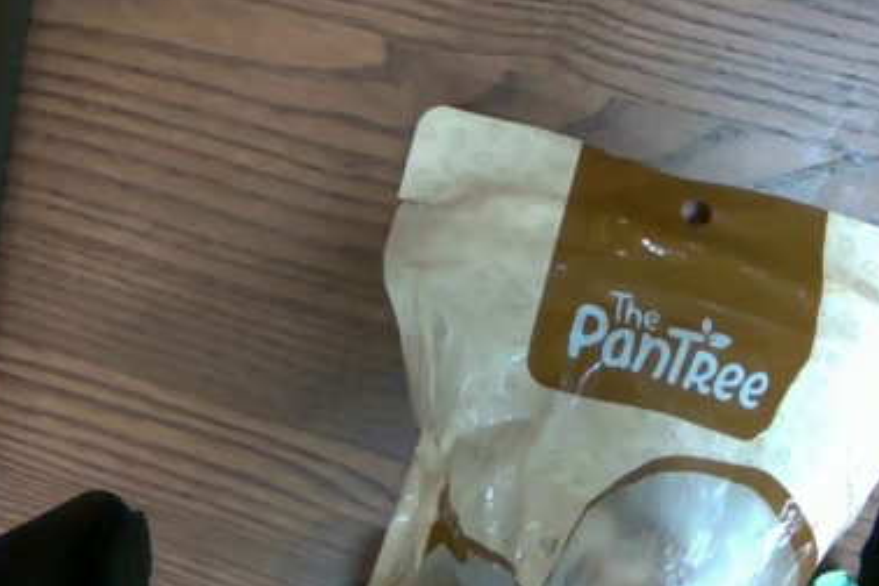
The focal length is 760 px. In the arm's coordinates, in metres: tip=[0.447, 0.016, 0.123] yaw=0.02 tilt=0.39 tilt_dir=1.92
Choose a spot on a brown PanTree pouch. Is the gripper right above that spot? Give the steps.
Brown PanTree pouch: pixel (682, 336)
Spot straight below the gripper: (541, 381)
Offset right in the image: about 0.033 m
Offset up in the image: about 0.010 m
Image right, in the arm's axes = (cos(yaw), sin(yaw)) = (cos(0.02), sin(0.02)) = (1.000, 0.020)
Image up, in the arm's axes = (-sin(yaw), cos(yaw)) = (-0.020, 1.000)
Move = offset right * image right + offset up * image up = 0.033 * (1.000, 0.020) + 0.010 * (-0.020, 1.000) = (0.033, 0.011) m
Target = tip + move = (0.447, 0.016) + (0.033, 0.011) = (0.480, 0.027) m
Length of the move = sqrt(0.033^2 + 0.011^2) = 0.035 m
Lined up (within 0.02 m)? 0.035 >= 0.02, so no
